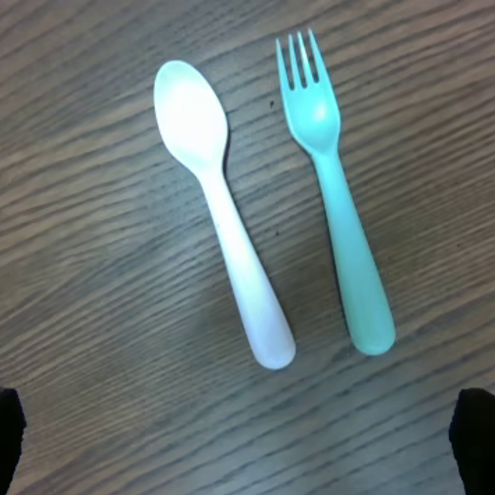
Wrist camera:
### Quick one: lateral offset from the jaws to the white spoon at [188, 110]?
Options: right: 2.1 cm | left: 2.1 cm
left: 2.1 cm

### Quick one: lateral offset from the jaws to the teal fork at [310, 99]?
Options: right: 3.7 cm | left: 3.7 cm
right: 3.7 cm

### How far must you still advance to be level with the teal fork?
Options: 15.5 cm | 33.7 cm
15.5 cm

### By how much should the gripper move forward to bring its tips level with the white spoon at [188, 110]?
Options: 2.0 cm | 7.8 cm | 3.9 cm | 15.4 cm
15.4 cm

